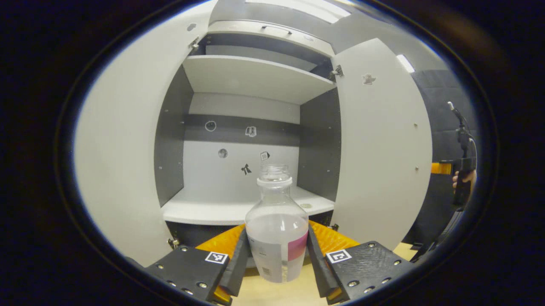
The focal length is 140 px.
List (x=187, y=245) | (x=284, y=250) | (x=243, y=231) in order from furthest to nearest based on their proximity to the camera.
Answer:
1. (x=187, y=245)
2. (x=243, y=231)
3. (x=284, y=250)

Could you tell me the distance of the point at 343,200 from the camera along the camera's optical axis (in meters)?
0.34

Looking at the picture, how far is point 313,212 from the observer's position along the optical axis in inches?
13.00

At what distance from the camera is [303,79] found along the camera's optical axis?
383 mm

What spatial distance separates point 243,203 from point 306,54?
67.2 cm

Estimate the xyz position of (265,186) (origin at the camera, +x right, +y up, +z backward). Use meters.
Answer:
(-0.005, -0.028, -0.105)

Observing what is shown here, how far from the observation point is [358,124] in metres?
0.32

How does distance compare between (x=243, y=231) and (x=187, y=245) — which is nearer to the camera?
(x=243, y=231)

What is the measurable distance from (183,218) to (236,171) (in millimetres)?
319

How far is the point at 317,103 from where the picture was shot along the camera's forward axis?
50.0 centimetres

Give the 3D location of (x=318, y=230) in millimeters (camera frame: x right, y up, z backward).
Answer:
(45, -83, -108)

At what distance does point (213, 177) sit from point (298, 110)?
519 millimetres

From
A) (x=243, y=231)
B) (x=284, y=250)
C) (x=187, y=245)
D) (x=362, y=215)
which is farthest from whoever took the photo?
(x=187, y=245)

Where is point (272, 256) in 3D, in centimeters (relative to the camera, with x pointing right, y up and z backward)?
(0.0, -10.2, -9.0)

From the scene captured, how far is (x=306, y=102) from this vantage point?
22.76 inches

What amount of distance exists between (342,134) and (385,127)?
15.3 cm

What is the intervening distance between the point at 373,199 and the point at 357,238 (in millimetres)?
137

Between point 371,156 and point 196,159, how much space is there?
1.874 feet

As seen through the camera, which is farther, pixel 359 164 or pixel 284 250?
pixel 359 164

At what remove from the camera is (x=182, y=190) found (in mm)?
408

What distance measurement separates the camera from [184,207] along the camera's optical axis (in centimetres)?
28.1

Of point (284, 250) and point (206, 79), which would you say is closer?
point (284, 250)

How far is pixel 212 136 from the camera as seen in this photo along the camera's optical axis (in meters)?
0.48
